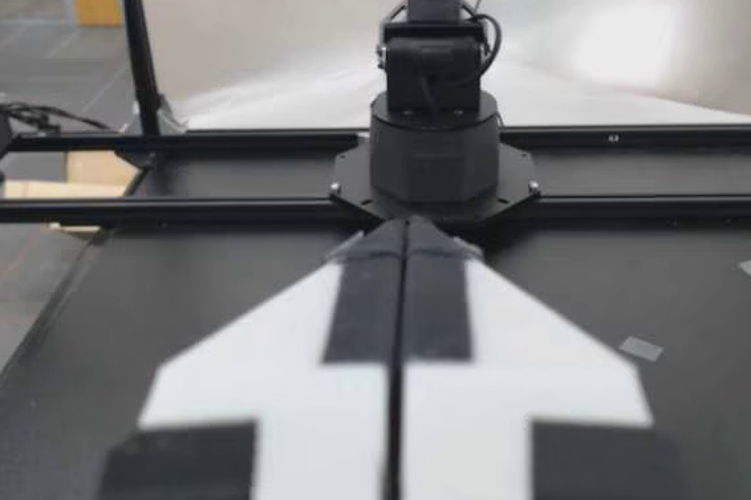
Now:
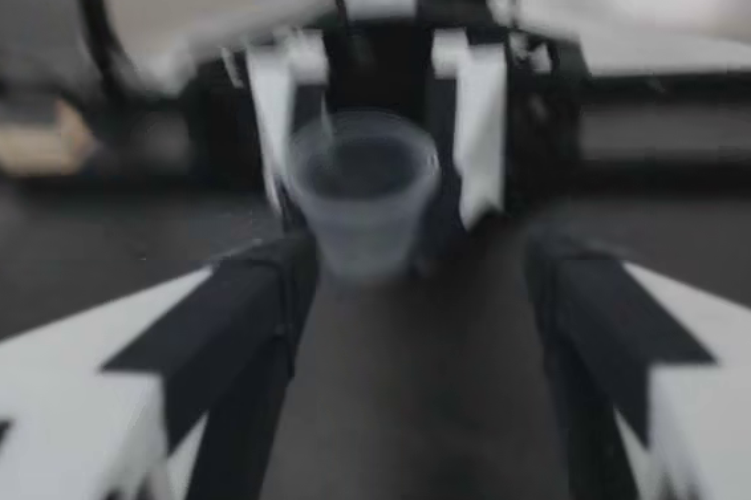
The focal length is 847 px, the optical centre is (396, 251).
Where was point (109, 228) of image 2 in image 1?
[163, 249]
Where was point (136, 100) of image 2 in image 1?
[172, 142]
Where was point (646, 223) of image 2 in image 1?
[602, 245]
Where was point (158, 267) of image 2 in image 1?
[210, 279]
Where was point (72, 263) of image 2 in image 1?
[138, 277]
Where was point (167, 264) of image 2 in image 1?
[218, 277]
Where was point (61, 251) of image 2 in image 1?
[127, 267]
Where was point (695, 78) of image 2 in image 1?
[642, 128]
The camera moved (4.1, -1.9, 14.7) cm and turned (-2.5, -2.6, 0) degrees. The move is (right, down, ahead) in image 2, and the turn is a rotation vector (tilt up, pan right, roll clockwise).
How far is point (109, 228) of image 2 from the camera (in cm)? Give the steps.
Match in image 1: (163, 249)
Lens distortion: small
Without the rotation = (163, 249) rotated by (2.5, 2.6, 0) degrees = (204, 212)
Disparity in x = 204 - 109 = 95 px
Pixels from centre = 204 - 396 = -192 px
Depth = (focal length × move right - pixels from centre × move ahead) / disparity = (847 × 4.1 - (-192) × 14.7) / 95 = (3472.7 - (-2822.4)) / 95 = 6295.1 / 95 = 66.3 cm
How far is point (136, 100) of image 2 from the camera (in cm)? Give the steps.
Match in image 1: (172, 142)
Lens distortion: small
Without the rotation = (172, 142) rotated by (2.5, 2.6, 0) degrees = (211, 106)
Disparity in x = 211 - 136 = 75 px
Pixels from centre = 211 - 396 = -185 px
Depth = (focal length × move right - pixels from centre × move ahead) / disparity = (847 × 4.1 - (-185) × 14.7) / 75 = (3472.7 - (-2719.5)) / 75 = 6192.2 / 75 = 82.6 cm
